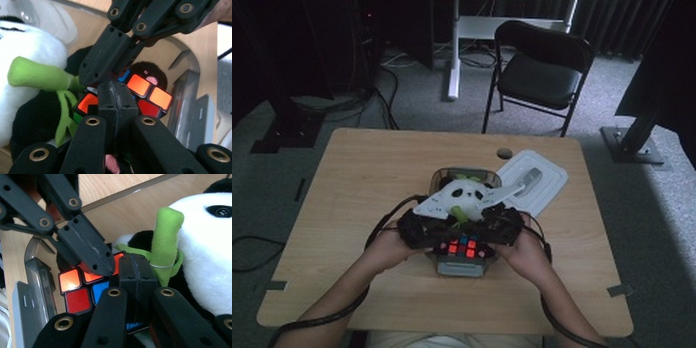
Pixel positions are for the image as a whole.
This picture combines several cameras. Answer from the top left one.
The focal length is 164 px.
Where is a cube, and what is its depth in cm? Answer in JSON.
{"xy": [146, 90], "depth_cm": 11.0}
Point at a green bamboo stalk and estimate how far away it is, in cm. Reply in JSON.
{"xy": [37, 77], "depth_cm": 10.2}
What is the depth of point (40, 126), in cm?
12.2
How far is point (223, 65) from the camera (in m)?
1.103
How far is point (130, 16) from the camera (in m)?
0.108
